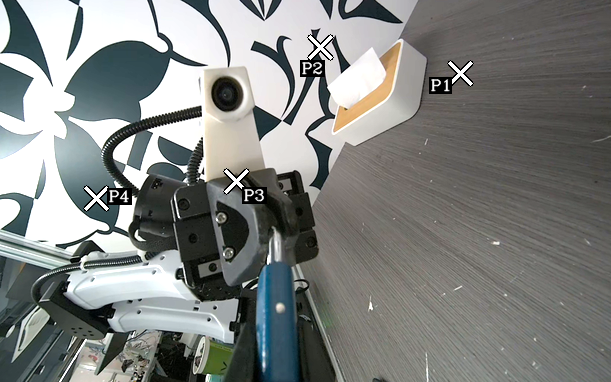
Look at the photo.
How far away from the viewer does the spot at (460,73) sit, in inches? roughly 15.7 inches
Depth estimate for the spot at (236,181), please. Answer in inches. roughly 6.1 inches
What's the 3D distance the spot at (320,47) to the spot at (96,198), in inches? roughly 25.8 inches
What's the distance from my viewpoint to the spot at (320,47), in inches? roughly 24.4 inches
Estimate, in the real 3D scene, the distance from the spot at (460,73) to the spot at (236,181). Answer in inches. roughly 15.6 inches
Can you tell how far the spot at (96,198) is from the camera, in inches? roughly 22.5 inches
